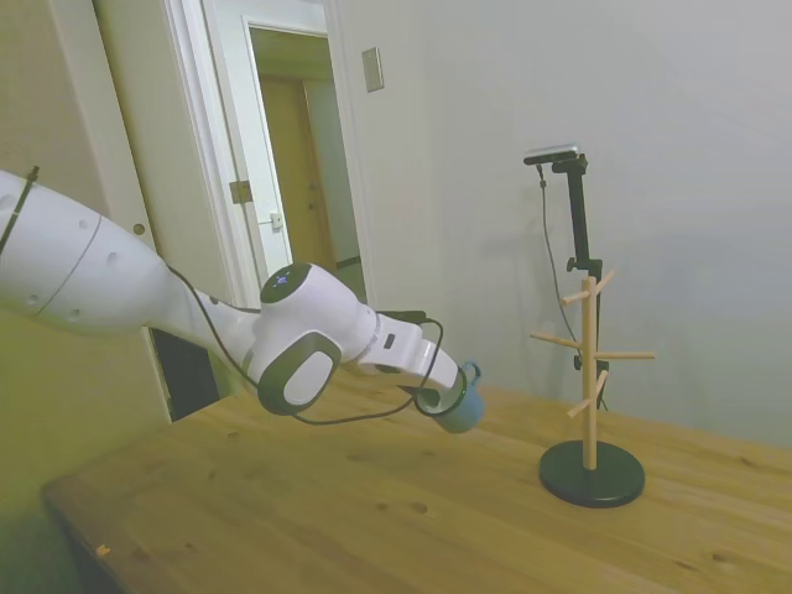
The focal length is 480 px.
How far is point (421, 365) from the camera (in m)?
0.620
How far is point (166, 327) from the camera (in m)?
0.572
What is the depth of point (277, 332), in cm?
55.7
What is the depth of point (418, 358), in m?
0.624
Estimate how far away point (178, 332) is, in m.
0.585
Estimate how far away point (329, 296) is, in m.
0.574
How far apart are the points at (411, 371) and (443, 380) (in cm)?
5.0
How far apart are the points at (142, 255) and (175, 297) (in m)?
0.117
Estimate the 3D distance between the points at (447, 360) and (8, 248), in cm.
47.4
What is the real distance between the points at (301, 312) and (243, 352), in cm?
10.1
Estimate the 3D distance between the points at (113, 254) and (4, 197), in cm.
8.4
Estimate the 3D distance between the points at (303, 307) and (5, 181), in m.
0.287
